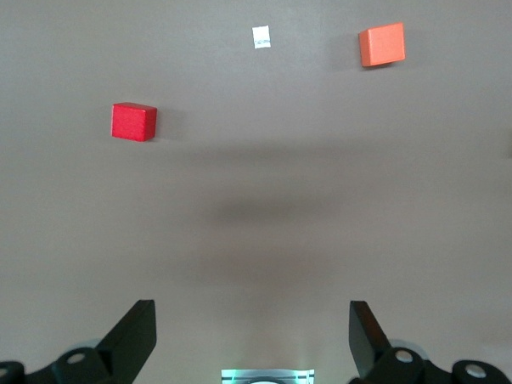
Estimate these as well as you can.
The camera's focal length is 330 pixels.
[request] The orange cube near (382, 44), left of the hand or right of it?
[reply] Right.
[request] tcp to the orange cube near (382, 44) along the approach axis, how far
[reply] 0.317 m.
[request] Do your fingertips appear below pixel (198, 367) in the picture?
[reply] No.
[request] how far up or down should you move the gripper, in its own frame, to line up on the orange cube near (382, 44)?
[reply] 0.231 m up.
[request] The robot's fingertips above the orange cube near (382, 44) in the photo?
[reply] No.
